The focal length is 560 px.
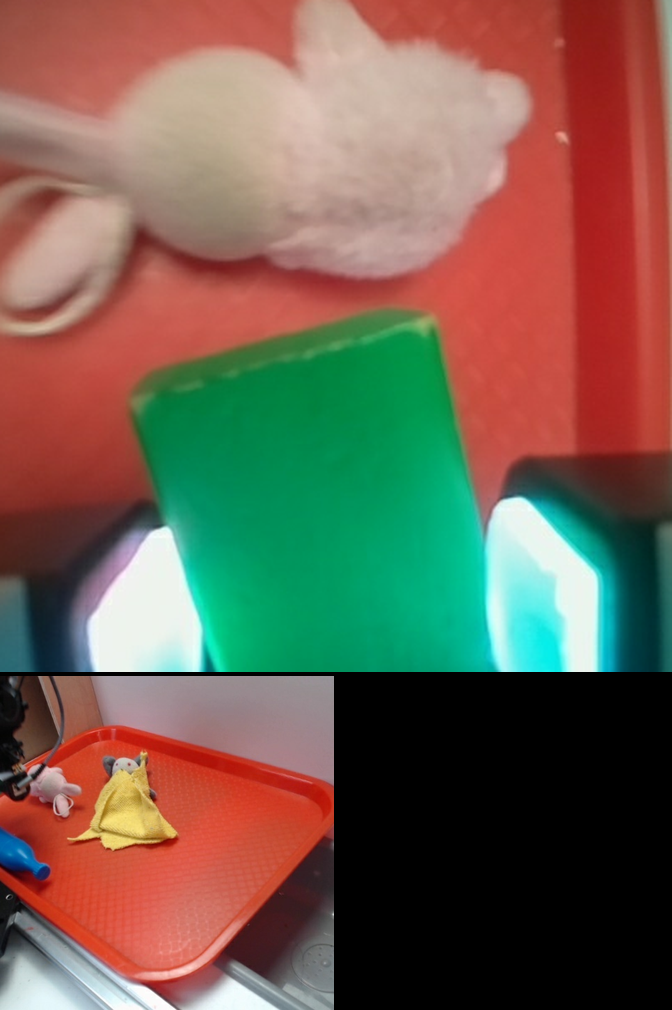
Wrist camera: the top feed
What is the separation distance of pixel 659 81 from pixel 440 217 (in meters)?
0.071

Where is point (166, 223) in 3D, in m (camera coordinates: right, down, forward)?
(-0.028, -0.019, 0.092)

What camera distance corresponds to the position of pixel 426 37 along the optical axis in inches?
4.92

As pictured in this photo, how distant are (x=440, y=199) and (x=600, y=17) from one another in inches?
2.90

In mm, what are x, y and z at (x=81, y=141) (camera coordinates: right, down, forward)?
(-40, -30, 85)

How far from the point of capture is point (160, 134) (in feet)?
0.276

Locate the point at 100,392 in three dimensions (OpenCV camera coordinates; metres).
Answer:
(-0.048, 0.012, 0.111)

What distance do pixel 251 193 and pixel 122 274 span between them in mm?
40

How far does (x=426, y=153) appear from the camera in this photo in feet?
0.307

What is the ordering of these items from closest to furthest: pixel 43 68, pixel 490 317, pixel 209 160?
1. pixel 209 160
2. pixel 43 68
3. pixel 490 317

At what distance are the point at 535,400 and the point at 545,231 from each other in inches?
1.61

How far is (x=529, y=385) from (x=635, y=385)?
0.024 meters

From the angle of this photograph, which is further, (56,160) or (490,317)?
(490,317)

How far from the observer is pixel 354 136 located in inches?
3.52

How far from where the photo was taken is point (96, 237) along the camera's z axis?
9.6cm

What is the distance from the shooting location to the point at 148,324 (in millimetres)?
113

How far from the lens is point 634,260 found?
4.86 inches

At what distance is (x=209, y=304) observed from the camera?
116 millimetres

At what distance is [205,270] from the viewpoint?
11.5 centimetres

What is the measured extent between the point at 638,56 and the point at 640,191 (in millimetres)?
31

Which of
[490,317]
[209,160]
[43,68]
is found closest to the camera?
[209,160]

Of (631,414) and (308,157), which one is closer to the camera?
(308,157)

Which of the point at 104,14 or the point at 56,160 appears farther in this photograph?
the point at 104,14
